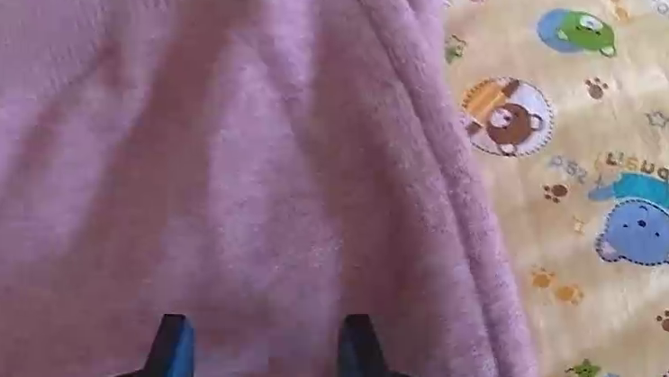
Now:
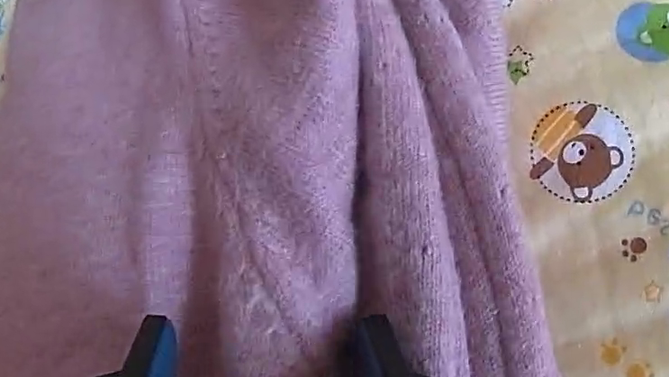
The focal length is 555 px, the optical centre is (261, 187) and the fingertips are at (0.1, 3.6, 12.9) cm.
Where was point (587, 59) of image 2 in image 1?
[512, 47]
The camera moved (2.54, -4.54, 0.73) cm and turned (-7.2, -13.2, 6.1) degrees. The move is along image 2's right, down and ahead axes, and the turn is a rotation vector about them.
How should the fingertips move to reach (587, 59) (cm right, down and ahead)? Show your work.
Match in image 1: (512, 47)
Lens distortion: significant, but it mostly cancels in the depth
Without the rotation = (512, 47) rotated by (7.2, 13.2, -6.1) degrees = (680, -97)
Shift in y = -97 − 59 = -156 px
Pixels from centre = -97 − 187 = -284 px
Depth = (focal length × move down − pixels from centre × move ahead) ÷ shift = (555 × (-4.54) − (-284) × 0.73) ÷ (-156) = (-2519.7 − (-207.32)) ÷ (-156) = -2312.38 ÷ (-156) = 14.8 cm
Right of the camera ≈ 10.1 cm
Down from the camera ≈ -4.0 cm
From the fingertips = (right, down, depth) − fingertips = (10.1, -4.0, 14.8) − (0.1, 3.6, 12.9) = (10.0, -7.6, 1.9) cm
Is that point where the fingertips would close? no
